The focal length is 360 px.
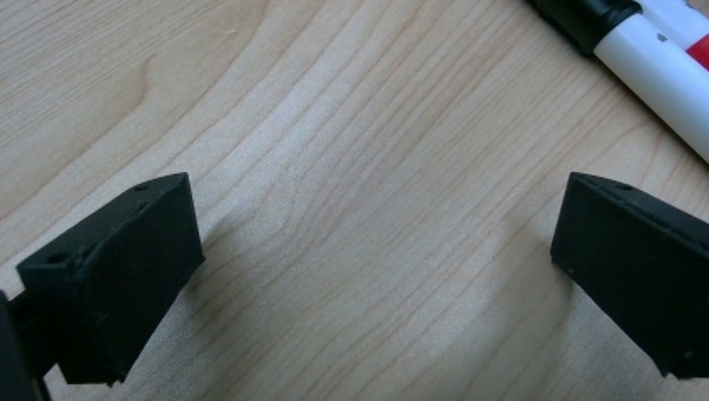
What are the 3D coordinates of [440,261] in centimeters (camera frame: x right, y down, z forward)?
(2.3, 1.6, 9.9)

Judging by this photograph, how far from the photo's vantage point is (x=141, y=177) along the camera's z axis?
10.6 centimetres

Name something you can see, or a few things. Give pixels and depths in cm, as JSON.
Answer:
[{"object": "black marker", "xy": [661, 71], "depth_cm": 10.5}]

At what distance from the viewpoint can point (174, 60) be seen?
12.0cm

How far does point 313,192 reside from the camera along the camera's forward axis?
105 millimetres

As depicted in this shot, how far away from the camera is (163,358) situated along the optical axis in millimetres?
89

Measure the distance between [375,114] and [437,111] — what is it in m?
0.020

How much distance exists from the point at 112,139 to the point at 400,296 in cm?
9.7

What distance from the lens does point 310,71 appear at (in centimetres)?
11.9

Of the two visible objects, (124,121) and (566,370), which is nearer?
(566,370)

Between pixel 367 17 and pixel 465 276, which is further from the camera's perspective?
pixel 367 17

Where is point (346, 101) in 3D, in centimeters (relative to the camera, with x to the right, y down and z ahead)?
(-0.2, -3.2, 11.5)

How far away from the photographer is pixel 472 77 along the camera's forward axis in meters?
0.119

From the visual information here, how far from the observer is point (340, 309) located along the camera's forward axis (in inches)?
3.70

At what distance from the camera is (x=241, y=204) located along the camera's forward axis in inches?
4.06

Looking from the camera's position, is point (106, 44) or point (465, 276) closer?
point (465, 276)

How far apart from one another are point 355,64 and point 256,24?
1.50 inches

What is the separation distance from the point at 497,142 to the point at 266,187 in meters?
0.071
